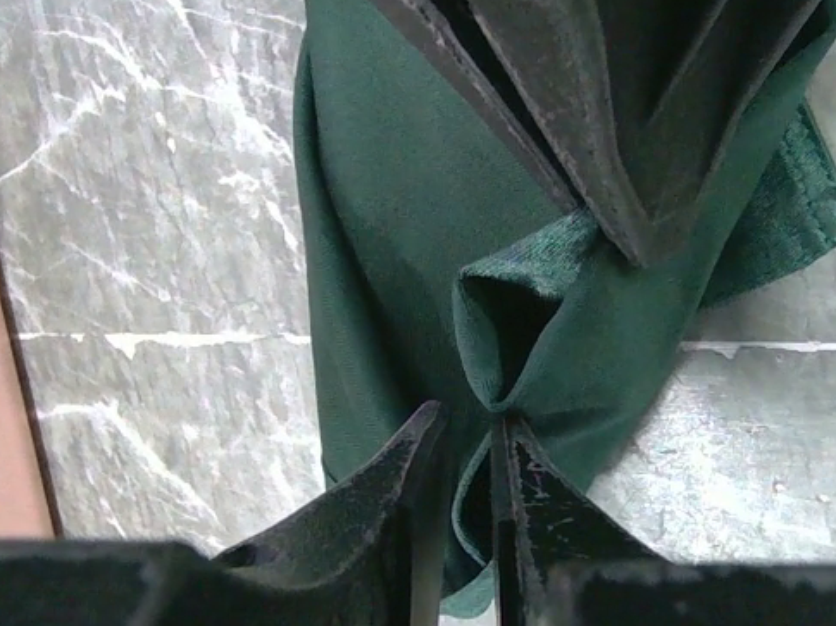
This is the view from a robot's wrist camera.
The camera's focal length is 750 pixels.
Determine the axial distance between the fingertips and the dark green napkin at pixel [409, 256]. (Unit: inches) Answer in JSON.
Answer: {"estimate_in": 2.2}
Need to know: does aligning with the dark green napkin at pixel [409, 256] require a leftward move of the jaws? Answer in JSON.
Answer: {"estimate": true}
